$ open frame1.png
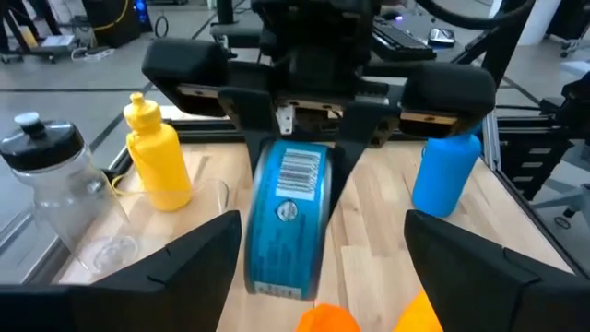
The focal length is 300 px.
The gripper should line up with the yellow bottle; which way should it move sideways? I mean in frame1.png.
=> left
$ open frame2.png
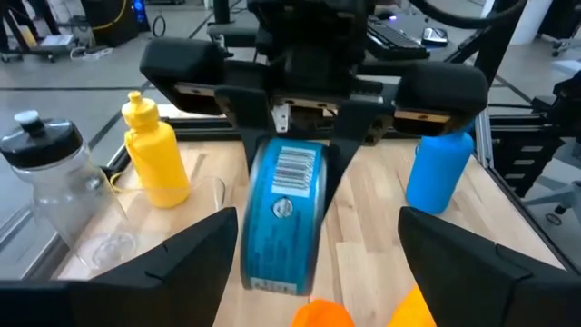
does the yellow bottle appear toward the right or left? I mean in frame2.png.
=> left
